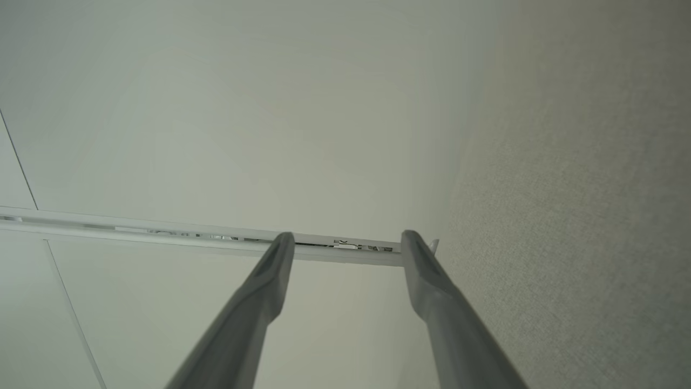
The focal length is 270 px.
Q1. 0.1 metres — is the point at (601, 301) closer than that to the camera?
[A] No
[B] Yes
A1. A

Q2. In terms of distance from the camera, does the point at (339, 95) exceed the point at (361, 293)?
[A] No
[B] Yes
A2. A

Q3. Compute the norm of the vector from the point at (96, 160) to the point at (466, 283).
[A] 1.547 metres
[B] 3.011 metres
[C] 0.795 metres
[D] 5.860 metres
A3. C

